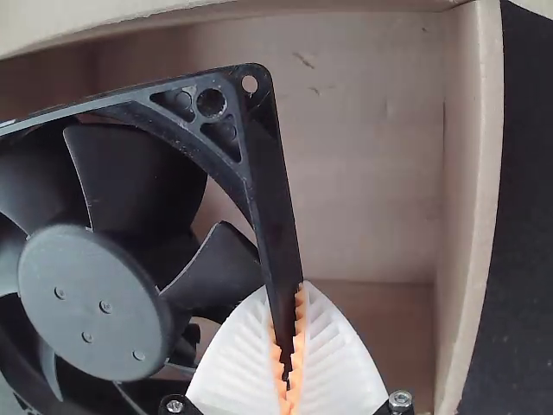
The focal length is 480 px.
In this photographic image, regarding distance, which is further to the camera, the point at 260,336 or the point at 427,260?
the point at 427,260

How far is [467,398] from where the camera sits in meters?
0.232

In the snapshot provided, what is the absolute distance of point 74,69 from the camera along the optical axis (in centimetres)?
19.2

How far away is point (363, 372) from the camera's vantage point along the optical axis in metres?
0.112

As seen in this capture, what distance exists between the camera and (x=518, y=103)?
172mm

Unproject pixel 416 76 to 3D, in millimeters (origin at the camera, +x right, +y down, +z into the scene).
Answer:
(55, -58, 181)

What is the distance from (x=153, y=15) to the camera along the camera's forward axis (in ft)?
0.369

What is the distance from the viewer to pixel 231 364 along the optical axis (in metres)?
0.113

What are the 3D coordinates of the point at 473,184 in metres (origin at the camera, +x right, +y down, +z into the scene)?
(0.047, -0.008, 0.110)

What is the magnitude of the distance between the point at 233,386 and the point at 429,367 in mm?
84

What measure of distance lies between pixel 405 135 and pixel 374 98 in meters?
0.020

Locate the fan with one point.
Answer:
[87, 303]

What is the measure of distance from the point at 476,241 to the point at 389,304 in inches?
3.96

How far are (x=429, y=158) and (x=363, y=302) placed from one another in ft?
0.229

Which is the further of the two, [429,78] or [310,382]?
[429,78]

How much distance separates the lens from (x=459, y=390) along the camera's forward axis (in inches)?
4.91

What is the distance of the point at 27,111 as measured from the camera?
16.6 centimetres

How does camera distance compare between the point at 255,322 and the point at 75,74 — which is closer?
the point at 255,322
